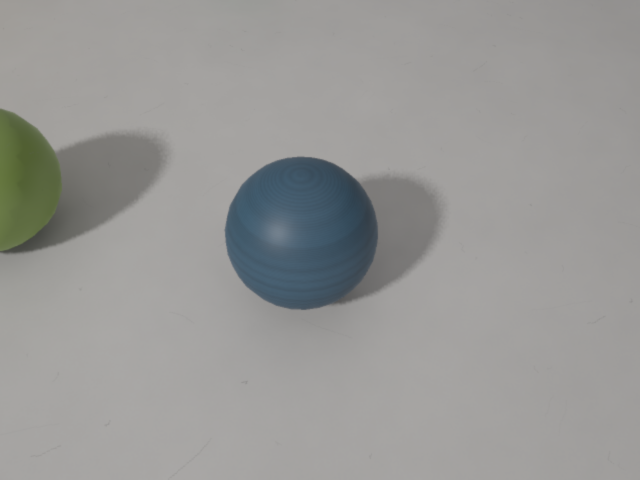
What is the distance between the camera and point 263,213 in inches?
7.05

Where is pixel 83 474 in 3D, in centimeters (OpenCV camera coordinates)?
(-7.4, 7.3, 17.1)

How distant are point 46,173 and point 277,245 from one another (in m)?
0.107

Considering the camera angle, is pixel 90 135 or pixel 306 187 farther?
pixel 90 135

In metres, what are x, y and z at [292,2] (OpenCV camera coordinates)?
(-0.021, -0.177, 0.407)

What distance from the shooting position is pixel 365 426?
18.3 centimetres

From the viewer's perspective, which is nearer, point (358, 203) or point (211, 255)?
point (358, 203)

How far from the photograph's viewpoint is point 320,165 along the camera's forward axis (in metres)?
0.190

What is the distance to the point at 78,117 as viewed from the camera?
301 millimetres

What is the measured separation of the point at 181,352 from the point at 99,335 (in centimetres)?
3.3

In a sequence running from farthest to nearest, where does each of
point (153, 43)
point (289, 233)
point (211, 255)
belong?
point (153, 43) > point (211, 255) > point (289, 233)

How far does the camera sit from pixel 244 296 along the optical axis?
21.9cm

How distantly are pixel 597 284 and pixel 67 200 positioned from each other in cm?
23.8

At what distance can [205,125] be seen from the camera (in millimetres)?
298

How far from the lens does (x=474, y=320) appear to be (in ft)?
0.699

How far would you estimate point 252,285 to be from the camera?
19.0 cm

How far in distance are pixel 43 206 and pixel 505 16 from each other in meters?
0.338
